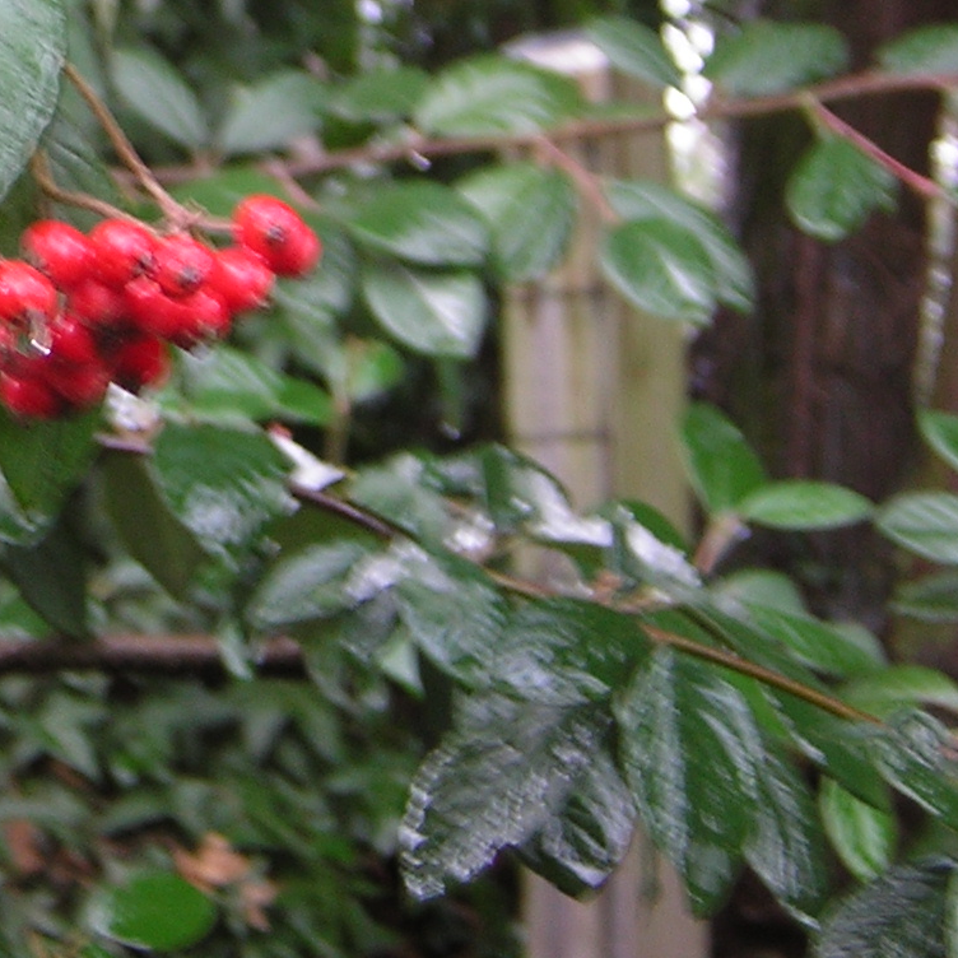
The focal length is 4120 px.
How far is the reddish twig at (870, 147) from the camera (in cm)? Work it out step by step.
Opposite edges: (805, 103), (943, 198)
Real size ≈ 3.3 cm
Size in pixels = √((943 - 805)² + (198 - 103)²) = 168 px
Distance = focal length · real size / size in pixels = 4120 · 3.3 / 168 = 80.9 cm
